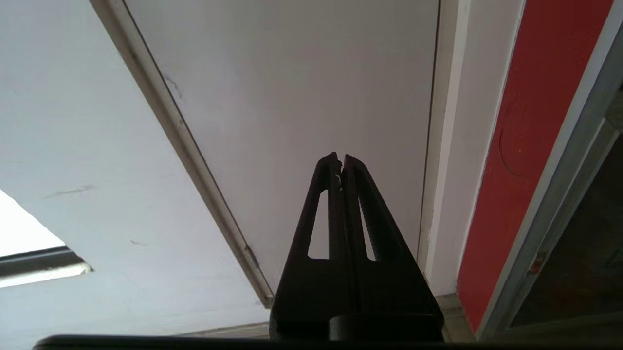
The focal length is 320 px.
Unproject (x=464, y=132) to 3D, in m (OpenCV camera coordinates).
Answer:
(0.322, -0.090, 0.678)

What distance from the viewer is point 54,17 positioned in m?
0.484

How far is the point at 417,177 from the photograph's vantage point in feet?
2.614

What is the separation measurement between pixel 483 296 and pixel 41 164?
1118 mm

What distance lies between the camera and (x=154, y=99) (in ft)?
1.941

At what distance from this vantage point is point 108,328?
3.745ft

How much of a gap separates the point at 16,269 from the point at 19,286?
50 mm

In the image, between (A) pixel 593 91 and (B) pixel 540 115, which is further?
(B) pixel 540 115

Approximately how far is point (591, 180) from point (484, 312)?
0.513 metres

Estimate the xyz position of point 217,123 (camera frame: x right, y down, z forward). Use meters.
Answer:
(-0.196, -0.106, 0.649)

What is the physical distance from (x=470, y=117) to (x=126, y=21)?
2.163 feet

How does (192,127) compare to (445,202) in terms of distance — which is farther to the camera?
(445,202)

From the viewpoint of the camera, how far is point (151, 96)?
0.583 m

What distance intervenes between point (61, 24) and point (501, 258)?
96.1cm

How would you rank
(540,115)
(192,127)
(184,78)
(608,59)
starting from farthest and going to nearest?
(192,127) → (184,78) → (540,115) → (608,59)

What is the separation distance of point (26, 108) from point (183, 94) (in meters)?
0.284

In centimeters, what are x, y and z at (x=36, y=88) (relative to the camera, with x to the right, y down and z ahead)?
(-49.0, -15.2, 55.4)

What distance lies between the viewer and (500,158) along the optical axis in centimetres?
66.8

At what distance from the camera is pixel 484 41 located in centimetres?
55.4

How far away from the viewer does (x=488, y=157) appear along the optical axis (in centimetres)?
71.2

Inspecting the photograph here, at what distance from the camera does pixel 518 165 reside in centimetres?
60.6

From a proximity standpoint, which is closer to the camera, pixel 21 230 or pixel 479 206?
pixel 479 206

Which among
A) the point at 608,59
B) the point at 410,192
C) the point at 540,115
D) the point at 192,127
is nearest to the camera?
the point at 608,59
